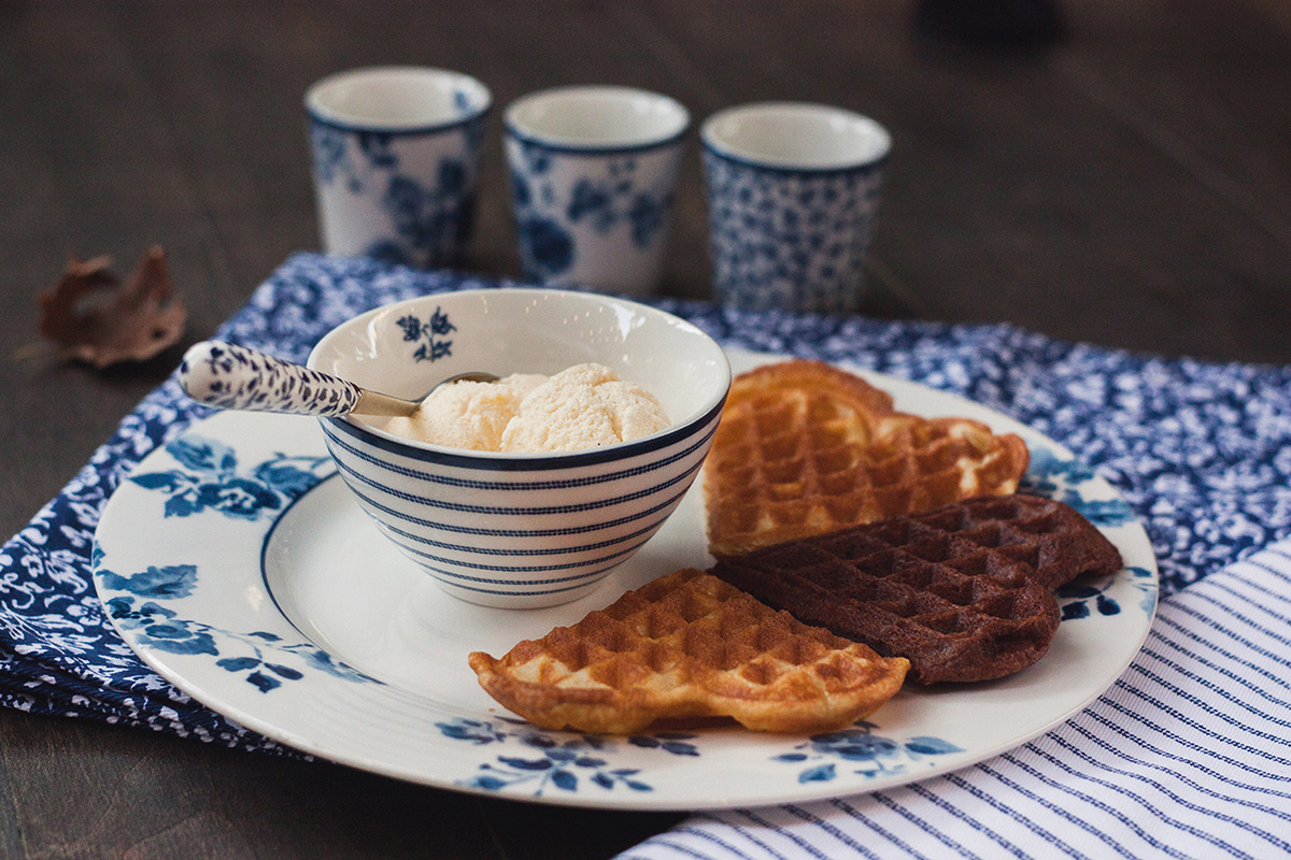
Is the spot at pixel <1219, 398> more in the foreground than the blue striped bowl at <522, 492>? Answer yes or no.
no
Is it more than 80 cm from the camera to the golden brown waffle at <691, 667>? Answer yes or no.
no
Kindly provide the distance between the golden brown waffle at <691, 667> and the spoon at <283, 385>. Reply in plain English.
The actual distance between the golden brown waffle at <691, 667> and the spoon at <283, 385> is close to 10.5 cm.
If you measured from the camera, would the blue and white cup at <595, 185> or the spoon be closer? Reply in plain English.
Comparing the blue and white cup at <595, 185> and the spoon, the smaller distance from the camera belongs to the spoon.
